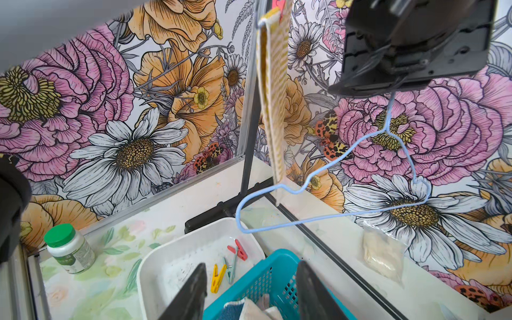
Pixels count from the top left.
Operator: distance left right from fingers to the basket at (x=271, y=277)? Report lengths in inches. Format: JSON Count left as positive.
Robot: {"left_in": -1.5}
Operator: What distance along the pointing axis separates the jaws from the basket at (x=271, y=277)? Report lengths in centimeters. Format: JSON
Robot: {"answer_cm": 17.4}
